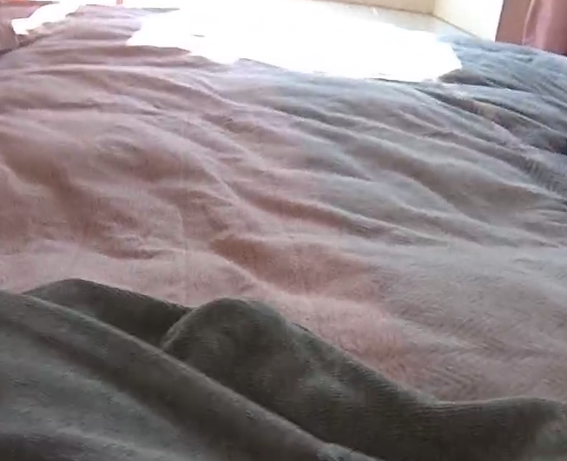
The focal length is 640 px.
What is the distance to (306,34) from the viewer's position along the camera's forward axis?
1.13m

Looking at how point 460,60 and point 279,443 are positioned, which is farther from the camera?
point 460,60

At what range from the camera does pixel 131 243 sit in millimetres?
388

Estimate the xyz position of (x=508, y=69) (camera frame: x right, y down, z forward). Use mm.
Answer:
(379, -288, 1054)

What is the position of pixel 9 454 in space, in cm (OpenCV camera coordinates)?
(-7.7, 5.9, 16.1)

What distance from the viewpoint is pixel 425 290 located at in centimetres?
32.9

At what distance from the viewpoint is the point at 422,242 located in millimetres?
403

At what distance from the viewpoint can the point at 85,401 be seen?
0.605 ft

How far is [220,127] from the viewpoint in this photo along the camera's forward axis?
2.007 feet

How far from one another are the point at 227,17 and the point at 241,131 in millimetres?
682

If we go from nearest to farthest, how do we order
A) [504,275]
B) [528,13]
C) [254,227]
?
[504,275] → [254,227] → [528,13]

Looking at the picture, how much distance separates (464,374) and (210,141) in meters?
0.36

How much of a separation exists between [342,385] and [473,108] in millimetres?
645

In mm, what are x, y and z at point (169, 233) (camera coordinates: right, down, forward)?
(-72, 1, 409)

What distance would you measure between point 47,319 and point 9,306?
17 mm

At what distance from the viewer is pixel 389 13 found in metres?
2.45

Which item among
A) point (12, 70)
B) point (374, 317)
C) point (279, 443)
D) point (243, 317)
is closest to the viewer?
point (279, 443)

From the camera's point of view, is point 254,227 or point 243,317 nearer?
point 243,317

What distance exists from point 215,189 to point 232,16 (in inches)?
33.67

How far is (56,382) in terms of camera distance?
7.45 inches

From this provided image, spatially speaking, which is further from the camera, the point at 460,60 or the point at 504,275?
the point at 460,60

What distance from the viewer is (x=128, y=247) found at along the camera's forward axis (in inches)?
15.14

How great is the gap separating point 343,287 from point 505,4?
184.1 centimetres
